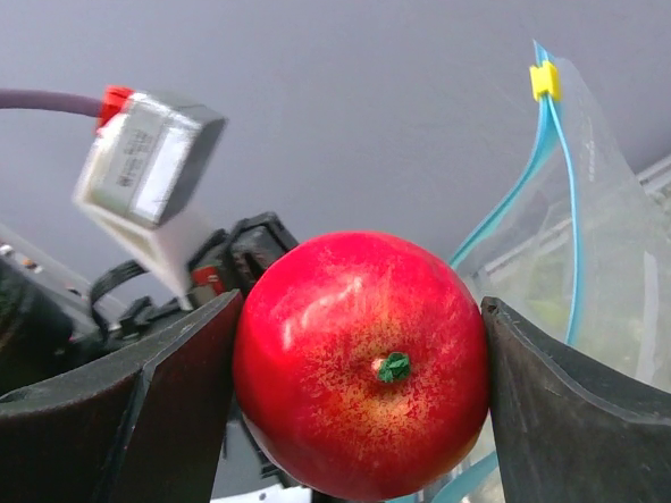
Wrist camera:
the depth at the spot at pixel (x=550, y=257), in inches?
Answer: Its depth is about 19.9 inches.
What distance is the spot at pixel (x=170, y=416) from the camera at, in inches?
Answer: The camera is 3.9 inches from the spot at pixel (x=170, y=416).
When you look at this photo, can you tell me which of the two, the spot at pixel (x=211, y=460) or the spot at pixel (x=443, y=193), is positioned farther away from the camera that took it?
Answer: The spot at pixel (x=443, y=193).
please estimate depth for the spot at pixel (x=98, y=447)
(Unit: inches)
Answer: It's about 3.0 inches away.
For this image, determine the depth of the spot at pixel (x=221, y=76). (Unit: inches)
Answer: Estimated at 17.6 inches.
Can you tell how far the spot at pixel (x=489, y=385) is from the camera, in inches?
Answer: That's 5.0 inches.
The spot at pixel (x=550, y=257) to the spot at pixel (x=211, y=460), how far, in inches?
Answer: 18.3 inches
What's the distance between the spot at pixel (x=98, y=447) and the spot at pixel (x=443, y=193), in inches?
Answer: Close to 19.4 inches.
